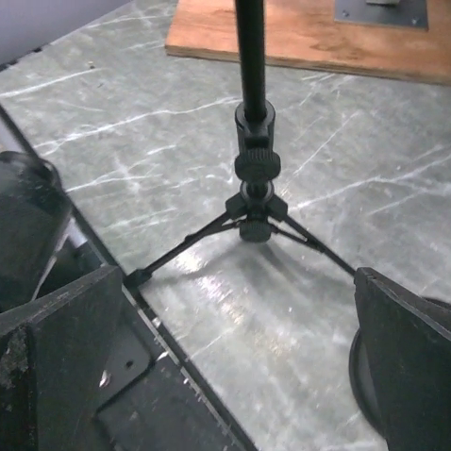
- fingers to the tripod legs at (252,222) forward along the gripper's axis (m): 0.10
